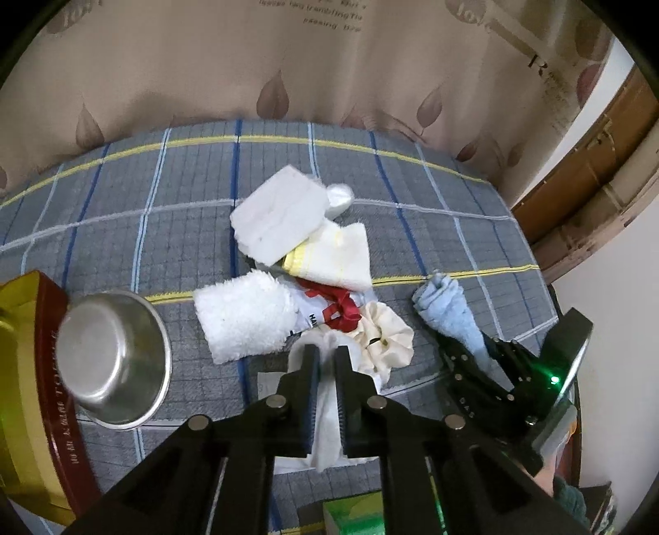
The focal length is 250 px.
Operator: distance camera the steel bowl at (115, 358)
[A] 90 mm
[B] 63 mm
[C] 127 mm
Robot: C
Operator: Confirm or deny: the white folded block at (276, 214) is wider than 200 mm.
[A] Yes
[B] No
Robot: B
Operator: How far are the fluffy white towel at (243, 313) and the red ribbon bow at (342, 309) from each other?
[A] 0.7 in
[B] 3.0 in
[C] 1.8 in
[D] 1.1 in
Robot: B
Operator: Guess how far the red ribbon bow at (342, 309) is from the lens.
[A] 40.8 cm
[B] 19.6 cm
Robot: B
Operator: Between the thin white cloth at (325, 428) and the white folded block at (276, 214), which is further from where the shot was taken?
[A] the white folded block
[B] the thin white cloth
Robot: A
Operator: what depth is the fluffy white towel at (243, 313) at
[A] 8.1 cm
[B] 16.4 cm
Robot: B
